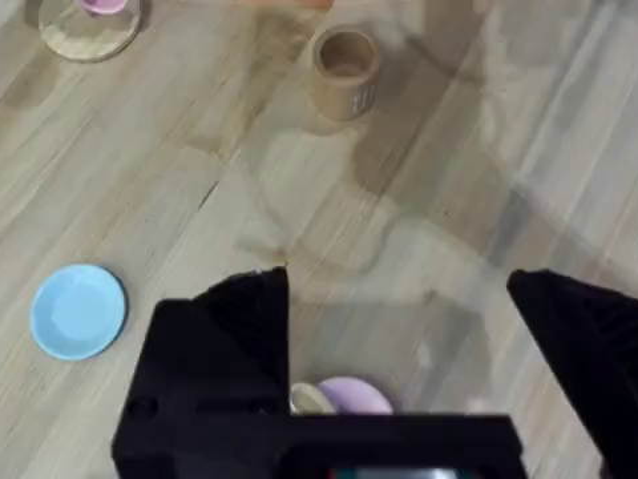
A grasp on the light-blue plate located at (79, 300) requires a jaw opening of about 0.078 meters.
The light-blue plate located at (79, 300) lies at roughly 0.406 meters from the camera.
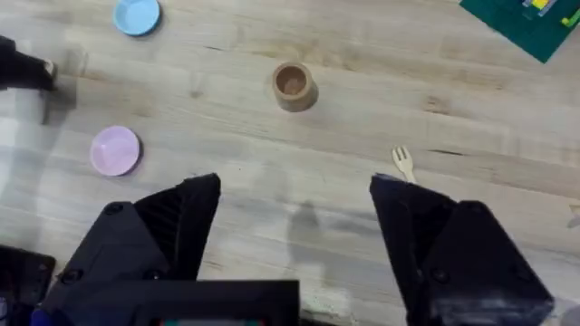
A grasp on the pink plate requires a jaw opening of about 0.079 meters.
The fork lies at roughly 0.503 meters from the camera.
